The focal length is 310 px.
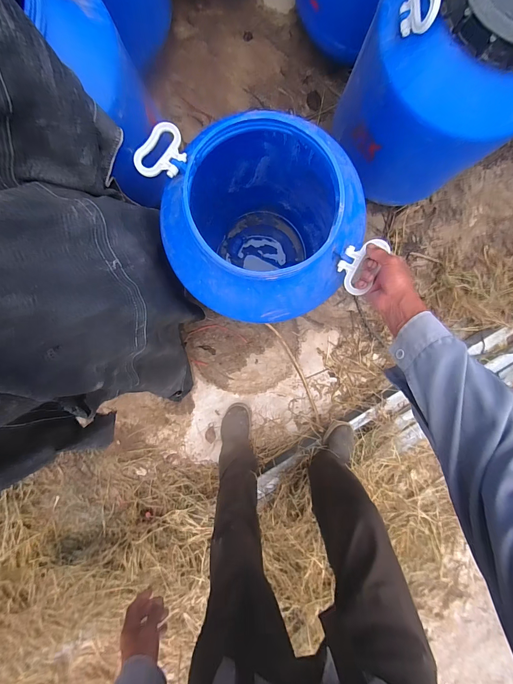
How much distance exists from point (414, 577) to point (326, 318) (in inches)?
37.70

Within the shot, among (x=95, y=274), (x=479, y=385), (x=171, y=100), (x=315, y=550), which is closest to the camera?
(x=479, y=385)

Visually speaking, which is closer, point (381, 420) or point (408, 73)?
point (408, 73)

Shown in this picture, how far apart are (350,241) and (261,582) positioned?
2.150ft

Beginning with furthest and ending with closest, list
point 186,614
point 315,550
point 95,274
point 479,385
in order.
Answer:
point 186,614
point 315,550
point 95,274
point 479,385

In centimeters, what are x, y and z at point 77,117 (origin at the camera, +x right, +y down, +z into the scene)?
(-26.3, -33.0, 45.2)

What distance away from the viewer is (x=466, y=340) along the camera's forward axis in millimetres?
1038

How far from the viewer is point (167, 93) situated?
2.802ft

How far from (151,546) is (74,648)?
0.538 metres

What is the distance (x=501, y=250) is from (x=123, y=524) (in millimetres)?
1528

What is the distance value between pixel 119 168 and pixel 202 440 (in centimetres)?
83.8

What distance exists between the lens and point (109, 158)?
55.2 cm

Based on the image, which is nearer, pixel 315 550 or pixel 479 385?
pixel 479 385

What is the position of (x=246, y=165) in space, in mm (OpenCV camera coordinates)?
(-24, -418, 729)

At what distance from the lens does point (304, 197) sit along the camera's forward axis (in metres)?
0.849

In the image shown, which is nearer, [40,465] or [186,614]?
[40,465]

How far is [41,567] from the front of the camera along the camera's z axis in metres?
0.975

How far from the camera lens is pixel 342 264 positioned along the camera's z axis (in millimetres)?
549

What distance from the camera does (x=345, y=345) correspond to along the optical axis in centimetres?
106.1

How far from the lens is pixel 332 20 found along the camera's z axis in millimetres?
706

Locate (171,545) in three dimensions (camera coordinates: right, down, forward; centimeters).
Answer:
(-27.7, 65.9, 99.8)

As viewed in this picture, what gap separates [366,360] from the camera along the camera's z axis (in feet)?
3.505

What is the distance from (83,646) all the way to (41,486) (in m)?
0.578
